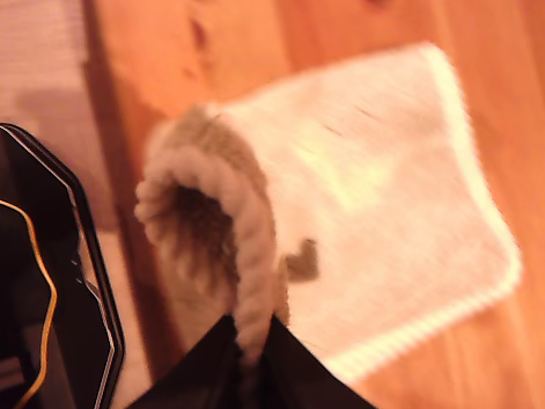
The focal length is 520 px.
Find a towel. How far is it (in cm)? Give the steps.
Pixel: (372, 190)
Edge pixels: (319, 67), (426, 338)
Apparent span = sqrt((426 - 319)^2 + (338 - 67)^2) = 291 px
Physical span: about 15.2 cm
Distance = focal length * physical span / apparent span = 520 * 15.2 / 291 = 27.2 cm
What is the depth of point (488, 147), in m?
0.290
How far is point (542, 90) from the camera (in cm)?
29.9
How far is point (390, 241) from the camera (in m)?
0.273
